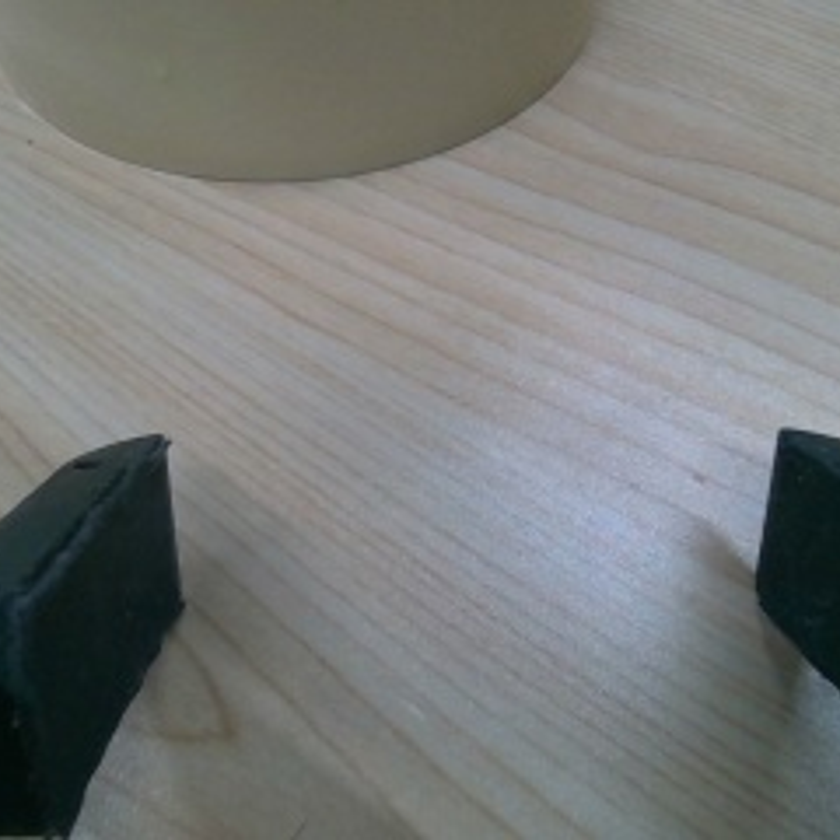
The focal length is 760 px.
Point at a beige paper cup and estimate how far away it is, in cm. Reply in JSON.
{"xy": [218, 89], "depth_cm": 11.9}
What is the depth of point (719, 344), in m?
0.120
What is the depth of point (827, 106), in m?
0.147
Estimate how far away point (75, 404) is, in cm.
11.5
